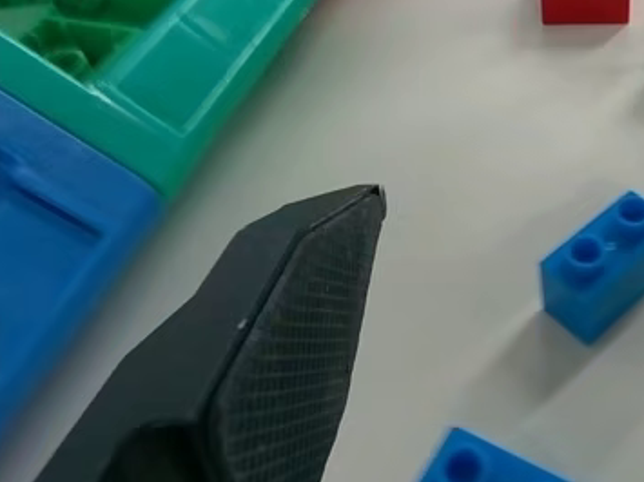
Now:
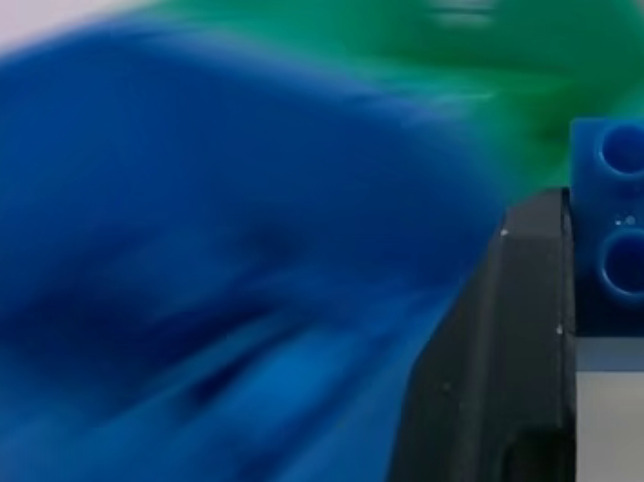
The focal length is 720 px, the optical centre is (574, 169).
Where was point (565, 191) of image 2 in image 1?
on the gripper
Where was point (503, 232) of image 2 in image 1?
on the gripper
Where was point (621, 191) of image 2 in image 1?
moved
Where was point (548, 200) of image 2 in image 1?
on the gripper
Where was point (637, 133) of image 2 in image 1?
moved
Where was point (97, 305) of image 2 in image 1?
out of view
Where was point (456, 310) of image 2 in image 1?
on the gripper
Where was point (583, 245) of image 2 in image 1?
on the gripper
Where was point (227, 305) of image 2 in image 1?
out of view
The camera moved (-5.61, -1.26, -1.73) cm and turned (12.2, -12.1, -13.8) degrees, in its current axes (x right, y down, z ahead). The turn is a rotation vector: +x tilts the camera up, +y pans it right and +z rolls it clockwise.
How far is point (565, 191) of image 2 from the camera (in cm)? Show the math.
In image 1: it moves with the camera, so can't triangulate
Estimated depth ≈ 9.4 cm
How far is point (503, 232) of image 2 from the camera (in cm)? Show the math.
In image 1: it moves with the camera, so can't triangulate
Estimated depth ≈ 8.0 cm
